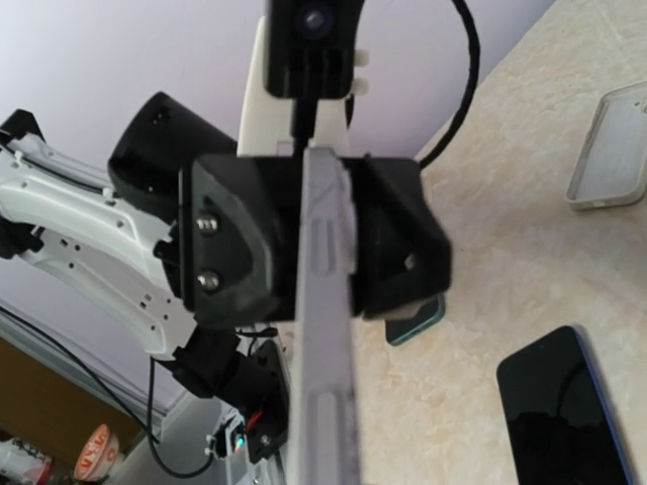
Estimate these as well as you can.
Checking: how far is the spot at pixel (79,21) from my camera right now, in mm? Roughly 640 mm.
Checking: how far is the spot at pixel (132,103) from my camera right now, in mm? Roughly 696 mm.
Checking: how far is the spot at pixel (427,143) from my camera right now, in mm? Roughly 748 mm.
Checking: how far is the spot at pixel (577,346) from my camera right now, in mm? Roughly 337 mm.
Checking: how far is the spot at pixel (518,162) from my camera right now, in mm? Roughly 544 mm.
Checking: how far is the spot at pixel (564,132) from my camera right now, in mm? Roughly 511 mm.
